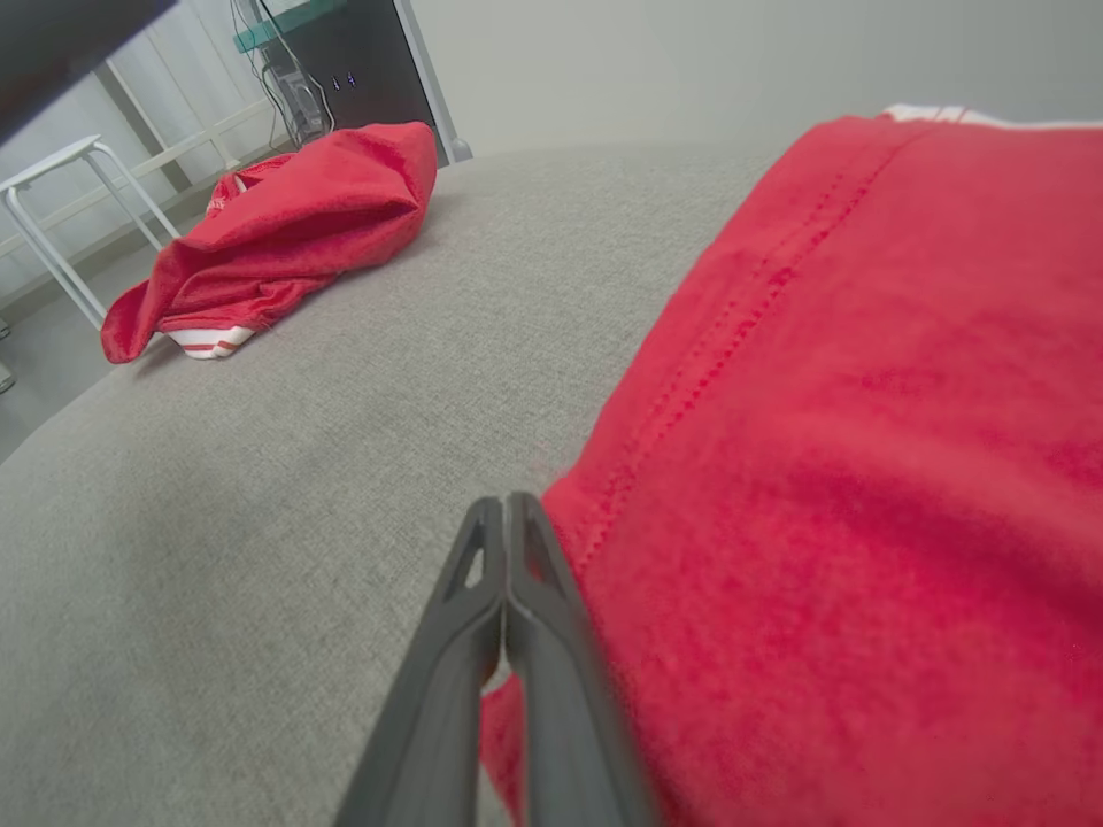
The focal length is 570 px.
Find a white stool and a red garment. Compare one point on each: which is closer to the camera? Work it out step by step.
White stool: pixel (77, 153), depth ~ 118.7 cm
Red garment: pixel (323, 219), depth ~ 29.0 cm
Compare the depths: 29.0 < 118.7
Closer to the camera: red garment
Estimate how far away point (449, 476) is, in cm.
16.2
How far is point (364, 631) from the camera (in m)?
0.137
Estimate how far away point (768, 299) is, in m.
0.099
